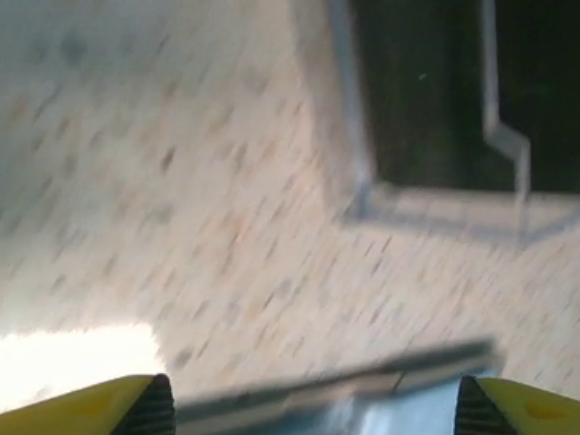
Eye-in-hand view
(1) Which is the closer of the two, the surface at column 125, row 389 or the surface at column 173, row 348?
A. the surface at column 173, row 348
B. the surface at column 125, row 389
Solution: B.
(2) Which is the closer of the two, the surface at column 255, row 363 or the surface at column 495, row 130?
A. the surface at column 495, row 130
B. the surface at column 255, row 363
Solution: A.
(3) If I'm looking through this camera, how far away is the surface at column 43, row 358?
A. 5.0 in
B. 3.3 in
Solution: A.
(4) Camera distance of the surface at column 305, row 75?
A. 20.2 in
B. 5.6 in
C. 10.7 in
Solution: B.
